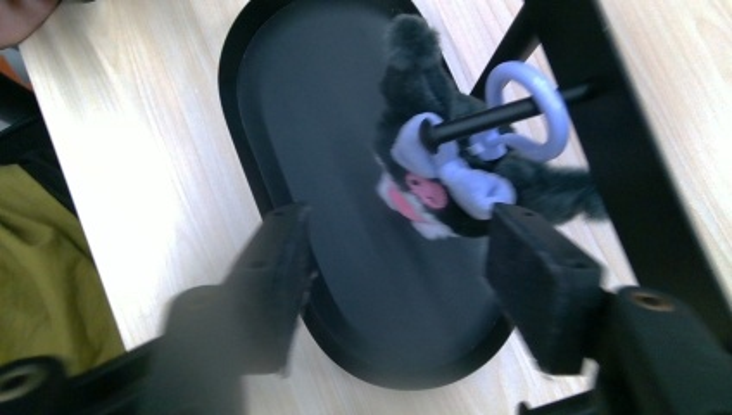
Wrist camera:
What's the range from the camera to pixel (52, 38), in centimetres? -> Approximately 29.9 centimetres.
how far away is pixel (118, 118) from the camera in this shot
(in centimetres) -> Approximately 29.2 centimetres.
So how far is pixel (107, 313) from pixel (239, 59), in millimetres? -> Approximately 257 millimetres.
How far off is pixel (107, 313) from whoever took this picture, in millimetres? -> Approximately 340 millimetres.
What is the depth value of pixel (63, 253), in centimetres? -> Approximately 33.7 centimetres.
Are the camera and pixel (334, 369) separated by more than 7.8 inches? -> Yes.
